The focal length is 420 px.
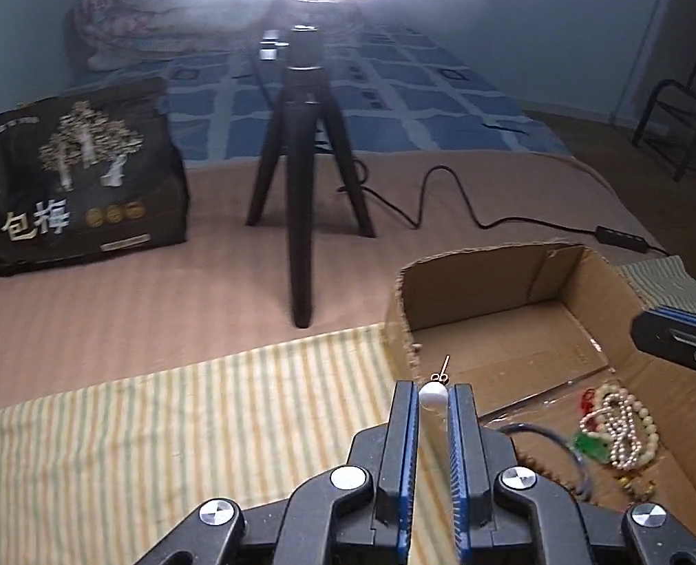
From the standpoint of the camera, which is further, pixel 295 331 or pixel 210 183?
pixel 210 183

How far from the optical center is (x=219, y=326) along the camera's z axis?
11.90 inches

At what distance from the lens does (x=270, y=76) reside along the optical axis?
757 millimetres

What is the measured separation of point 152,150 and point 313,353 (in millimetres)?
204

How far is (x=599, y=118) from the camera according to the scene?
1727 mm

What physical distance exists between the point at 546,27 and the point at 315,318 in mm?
1750

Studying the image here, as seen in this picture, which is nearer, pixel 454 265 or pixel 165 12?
pixel 454 265

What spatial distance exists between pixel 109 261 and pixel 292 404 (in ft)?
0.74

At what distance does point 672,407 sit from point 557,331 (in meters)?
0.11

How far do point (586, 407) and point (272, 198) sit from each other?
13.50 inches

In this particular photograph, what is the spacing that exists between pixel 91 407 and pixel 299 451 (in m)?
0.15

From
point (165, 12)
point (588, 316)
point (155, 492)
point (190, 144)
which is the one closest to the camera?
point (155, 492)

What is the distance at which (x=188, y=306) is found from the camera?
0.32 metres

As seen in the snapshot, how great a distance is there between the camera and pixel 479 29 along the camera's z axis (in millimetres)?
1405

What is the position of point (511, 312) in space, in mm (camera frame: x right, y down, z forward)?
(127, 24, 314)

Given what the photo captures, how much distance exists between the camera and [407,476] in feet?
0.27

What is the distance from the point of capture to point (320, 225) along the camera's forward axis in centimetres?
39.5

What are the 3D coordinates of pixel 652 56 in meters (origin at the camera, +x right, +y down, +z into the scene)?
(1.444, -1.157, 1.479)

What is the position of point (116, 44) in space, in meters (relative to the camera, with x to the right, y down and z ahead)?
(-0.577, -0.548, 0.781)

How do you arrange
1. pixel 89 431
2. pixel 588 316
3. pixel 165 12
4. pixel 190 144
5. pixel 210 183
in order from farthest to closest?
pixel 165 12
pixel 190 144
pixel 210 183
pixel 588 316
pixel 89 431

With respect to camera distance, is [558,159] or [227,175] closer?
[227,175]

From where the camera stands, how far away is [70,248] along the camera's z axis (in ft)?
1.07

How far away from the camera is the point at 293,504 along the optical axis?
0.07m
